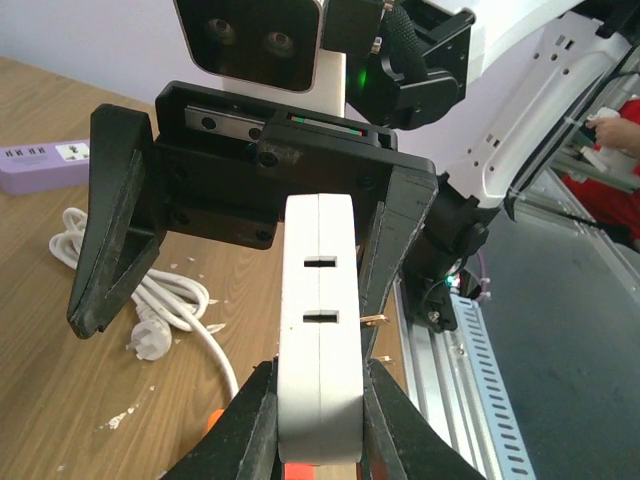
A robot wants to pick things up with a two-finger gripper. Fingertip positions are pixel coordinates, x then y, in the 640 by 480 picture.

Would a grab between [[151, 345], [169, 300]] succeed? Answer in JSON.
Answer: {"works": false, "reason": "blocked"}

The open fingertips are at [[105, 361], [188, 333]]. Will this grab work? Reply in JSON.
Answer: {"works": false, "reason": "blocked"}

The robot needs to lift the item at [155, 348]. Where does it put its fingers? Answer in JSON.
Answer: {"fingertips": [[120, 344], [177, 348]]}

